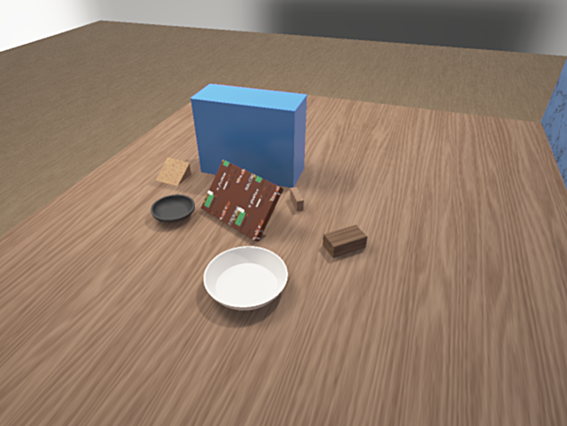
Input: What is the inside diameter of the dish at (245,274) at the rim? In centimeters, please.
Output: 14.5 centimetres
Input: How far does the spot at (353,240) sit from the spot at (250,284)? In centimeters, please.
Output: 22.0 centimetres
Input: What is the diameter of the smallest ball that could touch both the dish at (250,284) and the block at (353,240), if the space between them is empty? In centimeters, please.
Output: 10.6 centimetres
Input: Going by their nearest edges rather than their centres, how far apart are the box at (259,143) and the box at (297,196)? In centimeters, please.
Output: 3.9 centimetres
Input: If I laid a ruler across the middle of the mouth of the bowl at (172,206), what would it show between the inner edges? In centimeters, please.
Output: 8.9 centimetres
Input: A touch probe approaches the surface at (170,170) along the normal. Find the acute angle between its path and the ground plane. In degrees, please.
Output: 60 degrees
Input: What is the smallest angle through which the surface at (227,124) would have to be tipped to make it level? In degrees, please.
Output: 90 degrees
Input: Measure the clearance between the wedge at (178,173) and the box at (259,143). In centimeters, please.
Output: 2.6 centimetres
